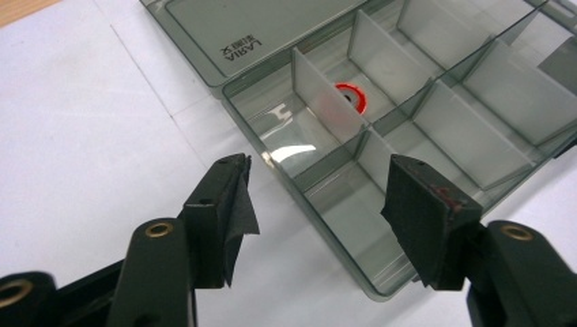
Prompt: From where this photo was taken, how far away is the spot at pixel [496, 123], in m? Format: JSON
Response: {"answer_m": 0.194}

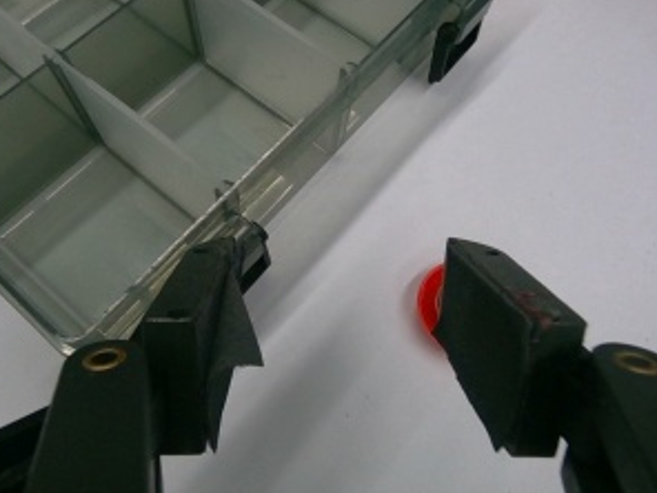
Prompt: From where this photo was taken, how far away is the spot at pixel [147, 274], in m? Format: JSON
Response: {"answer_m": 0.091}

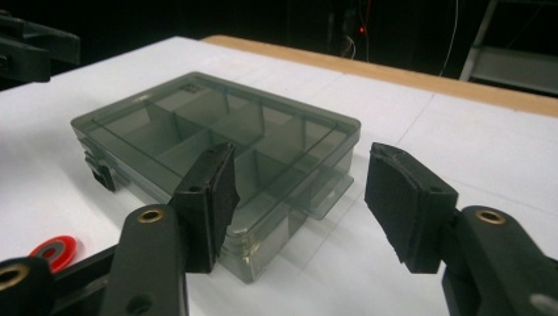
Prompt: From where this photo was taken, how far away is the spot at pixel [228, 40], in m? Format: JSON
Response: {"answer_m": 0.626}

